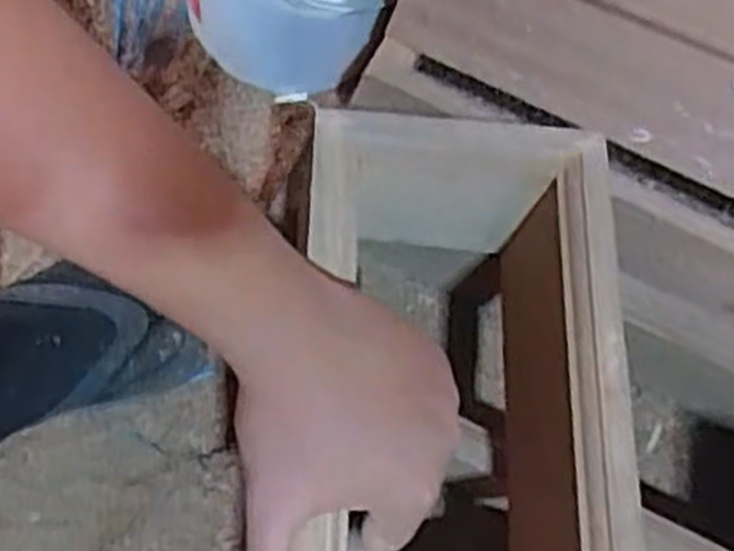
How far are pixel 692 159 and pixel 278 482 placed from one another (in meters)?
0.354

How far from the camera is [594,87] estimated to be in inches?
23.35

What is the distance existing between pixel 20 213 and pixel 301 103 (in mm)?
440

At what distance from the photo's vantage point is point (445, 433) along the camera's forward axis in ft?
1.335

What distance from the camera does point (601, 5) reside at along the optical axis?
51.9cm

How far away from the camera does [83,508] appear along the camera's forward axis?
65.9 cm

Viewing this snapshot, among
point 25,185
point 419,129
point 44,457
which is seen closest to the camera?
point 25,185

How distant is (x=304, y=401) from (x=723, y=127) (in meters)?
0.326

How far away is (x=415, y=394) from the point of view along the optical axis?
1.324 feet

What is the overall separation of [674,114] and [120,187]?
1.233 feet

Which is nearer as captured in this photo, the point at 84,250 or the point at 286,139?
the point at 84,250

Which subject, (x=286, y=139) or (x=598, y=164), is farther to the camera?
(x=286, y=139)

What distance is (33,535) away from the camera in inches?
25.59

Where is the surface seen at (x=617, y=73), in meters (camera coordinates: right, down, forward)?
(0.143, -0.118, 0.571)

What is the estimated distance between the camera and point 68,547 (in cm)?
65.1

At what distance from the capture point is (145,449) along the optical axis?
67.3 centimetres

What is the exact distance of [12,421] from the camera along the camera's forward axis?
64.3cm

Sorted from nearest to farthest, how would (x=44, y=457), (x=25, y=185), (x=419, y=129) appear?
(x=25, y=185) < (x=419, y=129) < (x=44, y=457)

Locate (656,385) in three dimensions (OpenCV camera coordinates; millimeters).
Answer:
(202, 75, 726)

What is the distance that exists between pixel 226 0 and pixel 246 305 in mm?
356

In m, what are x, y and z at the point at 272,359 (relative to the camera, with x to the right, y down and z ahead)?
(-0.038, 0.032, 0.382)

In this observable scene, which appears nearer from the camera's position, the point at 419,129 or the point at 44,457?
the point at 419,129

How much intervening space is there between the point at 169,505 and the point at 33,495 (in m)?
0.094
